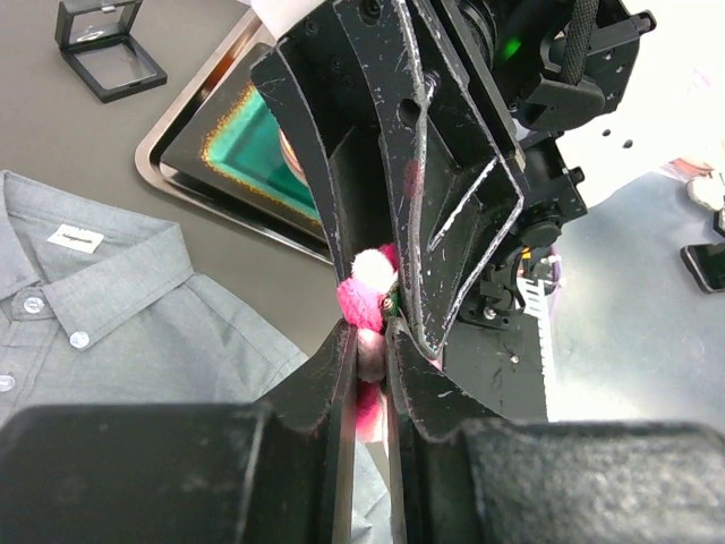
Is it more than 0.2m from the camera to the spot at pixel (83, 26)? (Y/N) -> Y
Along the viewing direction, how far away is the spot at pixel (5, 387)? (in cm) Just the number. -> 29.1
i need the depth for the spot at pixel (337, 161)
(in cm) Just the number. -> 16.8
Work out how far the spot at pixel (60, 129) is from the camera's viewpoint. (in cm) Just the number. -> 39.3
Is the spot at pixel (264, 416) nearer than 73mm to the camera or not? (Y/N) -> Y
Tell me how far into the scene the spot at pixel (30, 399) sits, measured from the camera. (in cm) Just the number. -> 29.5
